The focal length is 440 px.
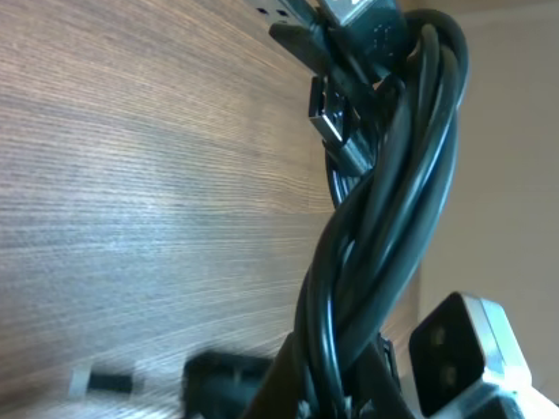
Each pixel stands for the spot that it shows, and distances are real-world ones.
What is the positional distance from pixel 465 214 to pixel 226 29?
2.075ft

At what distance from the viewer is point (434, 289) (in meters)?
0.853

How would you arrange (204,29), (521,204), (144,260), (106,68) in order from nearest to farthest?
(106,68) → (144,260) → (204,29) → (521,204)

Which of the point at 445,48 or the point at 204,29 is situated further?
the point at 204,29

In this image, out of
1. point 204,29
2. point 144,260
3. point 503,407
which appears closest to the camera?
point 503,407

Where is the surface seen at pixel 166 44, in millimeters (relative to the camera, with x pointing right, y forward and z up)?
(-74, 300, 110)

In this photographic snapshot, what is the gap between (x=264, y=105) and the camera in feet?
1.293

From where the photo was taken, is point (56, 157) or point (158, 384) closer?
point (56, 157)

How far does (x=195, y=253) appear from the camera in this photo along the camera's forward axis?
334 millimetres

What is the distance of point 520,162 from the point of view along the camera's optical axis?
757 mm

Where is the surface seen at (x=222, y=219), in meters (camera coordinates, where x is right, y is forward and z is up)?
(-0.044, 0.356, -0.008)

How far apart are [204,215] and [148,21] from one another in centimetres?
13.7

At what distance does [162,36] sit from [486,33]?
0.713 metres

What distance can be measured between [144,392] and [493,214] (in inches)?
27.41

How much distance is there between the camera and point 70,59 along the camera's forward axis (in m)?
0.247

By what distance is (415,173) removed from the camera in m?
0.092

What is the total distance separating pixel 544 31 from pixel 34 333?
34.07 inches

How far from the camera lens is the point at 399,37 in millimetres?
114

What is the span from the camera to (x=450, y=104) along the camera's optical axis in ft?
0.314

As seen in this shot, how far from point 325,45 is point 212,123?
9.17 inches

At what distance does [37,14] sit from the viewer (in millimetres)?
232

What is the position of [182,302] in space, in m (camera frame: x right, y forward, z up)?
(-0.068, 0.326, -0.066)

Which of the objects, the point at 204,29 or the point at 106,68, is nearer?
the point at 106,68
